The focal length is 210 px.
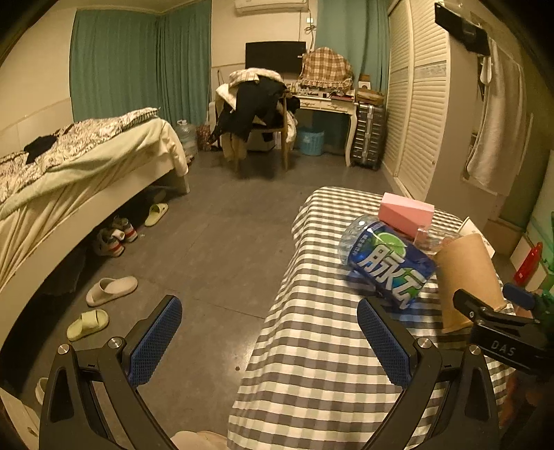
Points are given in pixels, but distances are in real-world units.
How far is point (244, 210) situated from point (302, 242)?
1.08 m

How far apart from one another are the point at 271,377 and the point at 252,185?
1590 mm

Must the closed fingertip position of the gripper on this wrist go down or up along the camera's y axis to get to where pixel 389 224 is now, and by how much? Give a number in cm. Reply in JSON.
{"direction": "up", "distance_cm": 5.7}

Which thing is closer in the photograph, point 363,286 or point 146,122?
point 363,286

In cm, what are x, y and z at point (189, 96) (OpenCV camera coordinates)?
(-118.3, -210.1, 251.5)

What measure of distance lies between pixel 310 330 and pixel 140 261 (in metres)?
1.05

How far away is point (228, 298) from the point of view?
0.83m

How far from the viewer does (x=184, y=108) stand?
2.66 m

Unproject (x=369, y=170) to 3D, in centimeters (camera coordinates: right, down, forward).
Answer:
(109.0, -72.0, 205.5)

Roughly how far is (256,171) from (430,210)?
1754 millimetres

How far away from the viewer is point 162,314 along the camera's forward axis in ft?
0.28

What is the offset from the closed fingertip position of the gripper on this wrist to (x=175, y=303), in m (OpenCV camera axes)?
(-0.049, 0.000, -0.030)

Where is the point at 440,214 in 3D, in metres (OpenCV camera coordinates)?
(0.407, -0.054, 0.383)

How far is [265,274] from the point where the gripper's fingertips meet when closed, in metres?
0.82

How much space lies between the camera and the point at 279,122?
5.301ft

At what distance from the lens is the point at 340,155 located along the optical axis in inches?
92.33

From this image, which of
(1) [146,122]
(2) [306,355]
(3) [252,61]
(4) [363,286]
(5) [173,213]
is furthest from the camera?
(3) [252,61]

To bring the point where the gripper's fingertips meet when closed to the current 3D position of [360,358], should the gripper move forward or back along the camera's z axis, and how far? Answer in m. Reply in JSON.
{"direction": "forward", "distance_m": 0.033}

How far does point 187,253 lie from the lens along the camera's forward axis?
102.9 centimetres

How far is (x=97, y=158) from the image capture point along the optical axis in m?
0.69

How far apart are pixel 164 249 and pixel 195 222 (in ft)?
0.89

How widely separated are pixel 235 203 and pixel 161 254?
62.1 cm

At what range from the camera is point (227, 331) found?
71.7 centimetres

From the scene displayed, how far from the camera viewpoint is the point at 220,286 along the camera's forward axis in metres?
0.88

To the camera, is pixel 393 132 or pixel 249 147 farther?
pixel 249 147

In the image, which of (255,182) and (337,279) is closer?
(337,279)

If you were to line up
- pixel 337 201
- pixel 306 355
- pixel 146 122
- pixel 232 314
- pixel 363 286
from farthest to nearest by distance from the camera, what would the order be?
pixel 146 122
pixel 232 314
pixel 337 201
pixel 363 286
pixel 306 355
